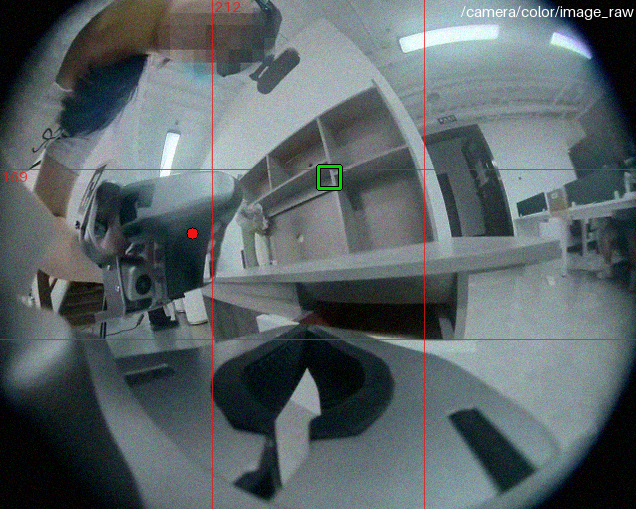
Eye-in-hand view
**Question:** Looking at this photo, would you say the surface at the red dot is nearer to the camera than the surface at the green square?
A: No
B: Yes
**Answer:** B: Yes

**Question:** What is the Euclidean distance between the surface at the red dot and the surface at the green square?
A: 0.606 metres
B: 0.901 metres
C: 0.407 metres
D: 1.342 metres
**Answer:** A: 0.606 metres

